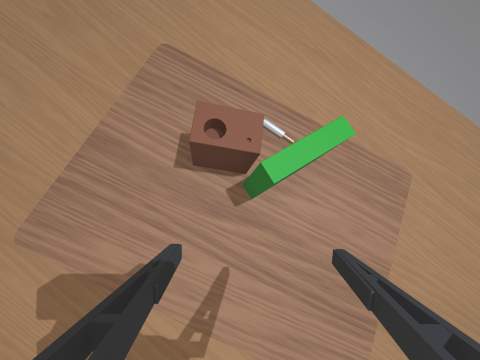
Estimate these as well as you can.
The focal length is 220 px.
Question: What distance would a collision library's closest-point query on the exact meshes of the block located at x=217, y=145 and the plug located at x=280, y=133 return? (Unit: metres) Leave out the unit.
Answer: 0.03

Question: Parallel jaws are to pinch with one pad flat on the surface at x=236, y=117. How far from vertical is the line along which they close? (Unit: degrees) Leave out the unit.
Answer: 0

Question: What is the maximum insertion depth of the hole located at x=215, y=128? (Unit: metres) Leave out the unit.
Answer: 0.02

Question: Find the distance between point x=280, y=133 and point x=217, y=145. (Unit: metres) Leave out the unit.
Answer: 0.13

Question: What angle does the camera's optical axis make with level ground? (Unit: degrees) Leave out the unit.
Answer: 74

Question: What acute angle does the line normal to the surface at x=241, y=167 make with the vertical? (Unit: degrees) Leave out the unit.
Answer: 90

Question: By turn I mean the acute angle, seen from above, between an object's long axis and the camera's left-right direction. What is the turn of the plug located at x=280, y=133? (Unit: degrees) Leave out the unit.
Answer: 33

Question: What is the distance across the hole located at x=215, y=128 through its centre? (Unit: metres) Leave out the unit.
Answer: 0.02

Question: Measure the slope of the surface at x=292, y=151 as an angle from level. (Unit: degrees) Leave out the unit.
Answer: 0

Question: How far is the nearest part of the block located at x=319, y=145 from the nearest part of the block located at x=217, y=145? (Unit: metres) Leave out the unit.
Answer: 0.01

